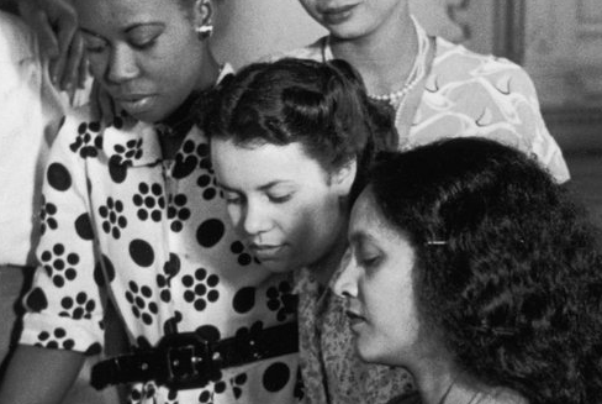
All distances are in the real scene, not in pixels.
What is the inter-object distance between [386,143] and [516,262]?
0.29m

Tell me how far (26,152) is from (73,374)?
25 cm

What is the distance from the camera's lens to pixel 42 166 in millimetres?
1646

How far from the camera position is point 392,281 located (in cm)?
121

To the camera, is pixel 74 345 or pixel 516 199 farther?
pixel 74 345

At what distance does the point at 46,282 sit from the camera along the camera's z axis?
5.35 ft

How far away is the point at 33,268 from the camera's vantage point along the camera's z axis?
65.2 inches

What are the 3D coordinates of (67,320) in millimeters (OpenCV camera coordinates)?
(-252, 128, 1628)

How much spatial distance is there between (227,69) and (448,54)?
23 cm

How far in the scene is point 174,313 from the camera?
159cm

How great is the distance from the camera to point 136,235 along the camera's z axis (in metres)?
1.59

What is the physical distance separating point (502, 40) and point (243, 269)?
422 millimetres

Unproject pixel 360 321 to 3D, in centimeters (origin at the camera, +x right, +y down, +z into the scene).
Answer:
(5, 10, 123)

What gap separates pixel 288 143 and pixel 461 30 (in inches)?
16.1

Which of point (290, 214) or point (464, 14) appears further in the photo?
point (464, 14)

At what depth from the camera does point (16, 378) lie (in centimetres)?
166

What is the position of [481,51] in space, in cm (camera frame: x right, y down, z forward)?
(21, -17, 173)

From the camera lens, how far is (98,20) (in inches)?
59.7

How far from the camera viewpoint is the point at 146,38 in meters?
1.51

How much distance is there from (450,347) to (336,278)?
0.11 meters

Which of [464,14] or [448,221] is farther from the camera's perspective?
[464,14]
